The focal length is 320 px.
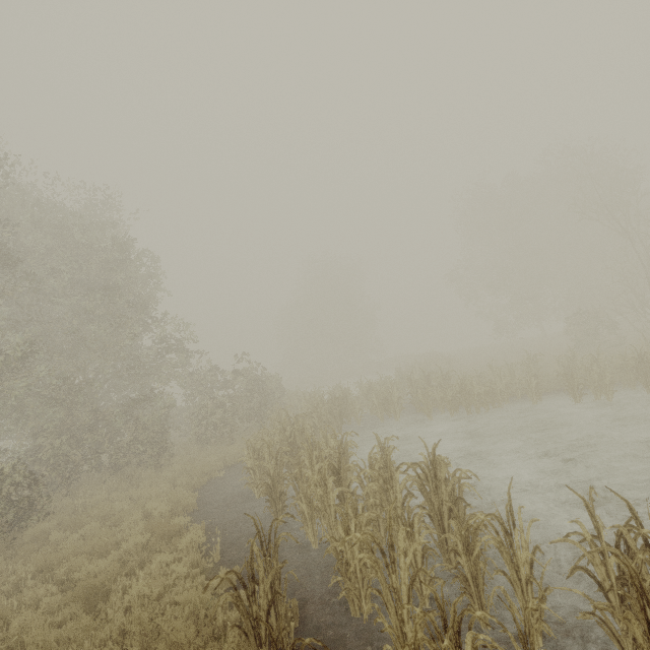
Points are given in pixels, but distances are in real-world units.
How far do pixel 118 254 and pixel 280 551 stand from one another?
43.8 ft

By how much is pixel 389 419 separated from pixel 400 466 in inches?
430

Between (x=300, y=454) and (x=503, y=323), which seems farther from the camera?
(x=503, y=323)

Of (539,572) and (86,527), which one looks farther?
(86,527)

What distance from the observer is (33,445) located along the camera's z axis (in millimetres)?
14586

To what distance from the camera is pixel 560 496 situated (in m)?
6.84

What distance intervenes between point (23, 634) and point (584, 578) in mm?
8581

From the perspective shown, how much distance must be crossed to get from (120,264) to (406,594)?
15842mm

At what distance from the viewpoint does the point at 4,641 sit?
525 centimetres

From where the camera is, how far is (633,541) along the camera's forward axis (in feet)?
10.6

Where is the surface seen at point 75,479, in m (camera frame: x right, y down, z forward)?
(-10.58, 6.58, 13.80)

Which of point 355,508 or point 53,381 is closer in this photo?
point 355,508

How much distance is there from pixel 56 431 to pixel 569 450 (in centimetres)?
1852

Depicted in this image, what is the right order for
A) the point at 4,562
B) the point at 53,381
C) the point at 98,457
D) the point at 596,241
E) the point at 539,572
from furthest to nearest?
the point at 596,241 > the point at 98,457 > the point at 53,381 > the point at 4,562 > the point at 539,572

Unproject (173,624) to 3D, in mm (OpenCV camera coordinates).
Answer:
(-2285, 4501, 4891)

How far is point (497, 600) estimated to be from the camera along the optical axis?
4.59m

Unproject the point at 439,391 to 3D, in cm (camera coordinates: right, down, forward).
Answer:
(506, 294, 1438)

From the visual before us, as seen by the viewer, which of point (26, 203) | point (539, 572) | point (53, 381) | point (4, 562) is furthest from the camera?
point (26, 203)

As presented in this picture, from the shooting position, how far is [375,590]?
3.89m

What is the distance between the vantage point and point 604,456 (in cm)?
815

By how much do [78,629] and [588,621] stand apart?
24.4 feet

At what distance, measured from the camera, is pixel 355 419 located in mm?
16344
